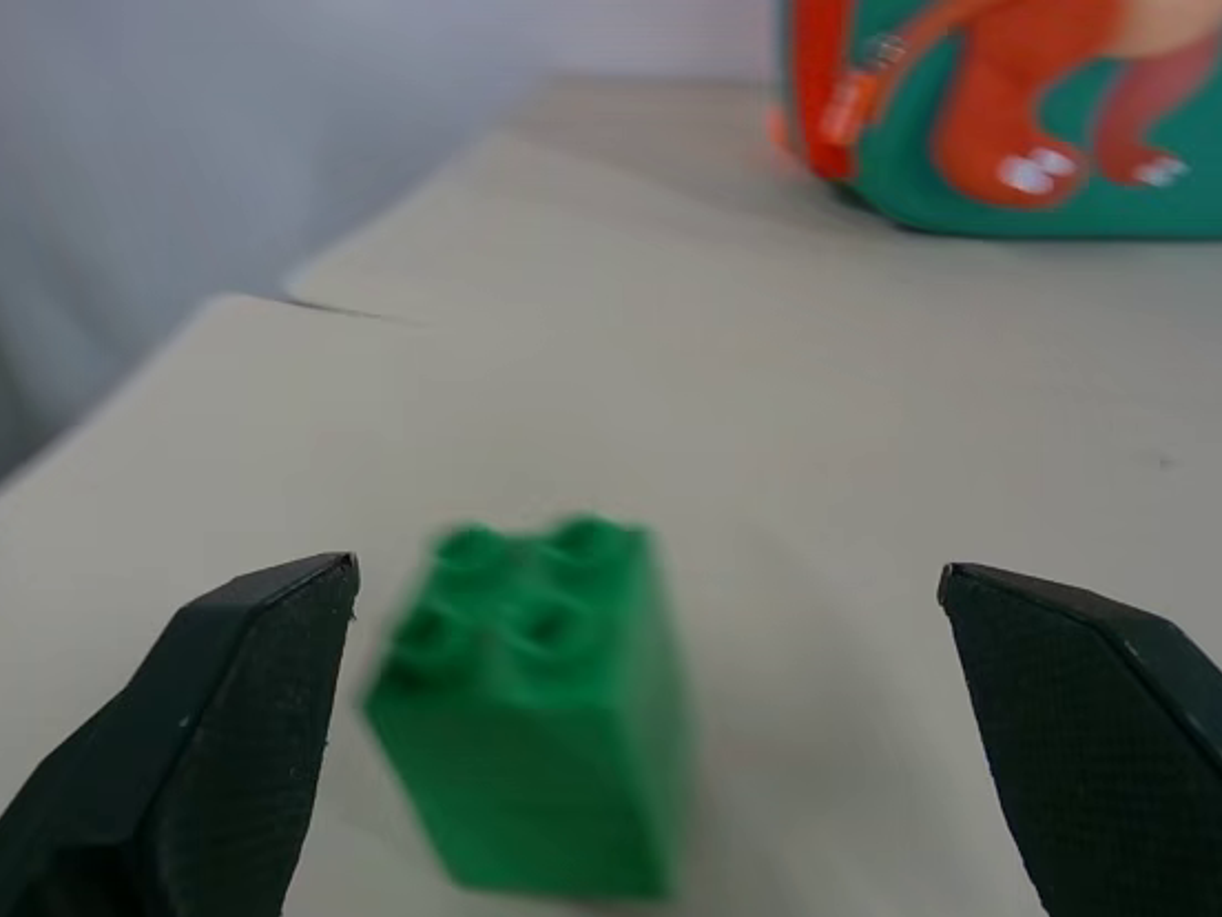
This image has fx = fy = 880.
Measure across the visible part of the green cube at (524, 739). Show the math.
True size ~ 5.3 cm
Edges: (524, 532), (524, 893)
Size in the image = 893 - 532 = 361 px
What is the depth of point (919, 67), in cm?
30.9
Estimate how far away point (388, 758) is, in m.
0.114
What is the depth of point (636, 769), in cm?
11.1
